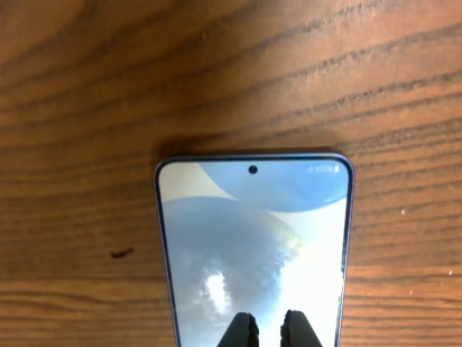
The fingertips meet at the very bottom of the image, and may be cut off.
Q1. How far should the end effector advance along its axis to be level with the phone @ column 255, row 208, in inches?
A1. 2.2 inches

